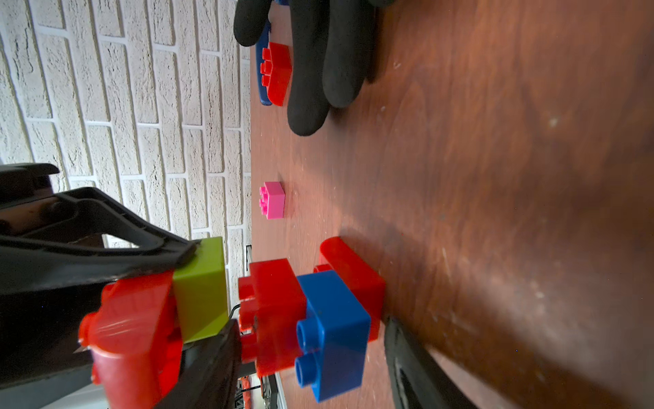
Operator: Which way would a fan aimed from the blue brick seen at (x=332, y=329) at the lime brick seen at (x=202, y=286) push the air, left or right as seen by the camera?
1: right
2: left
Robot: 2
Operator: Would tapping the lime brick seen at (x=202, y=286) from the right move it closer to the middle of the image?
1: yes
2: no
Robot: 2
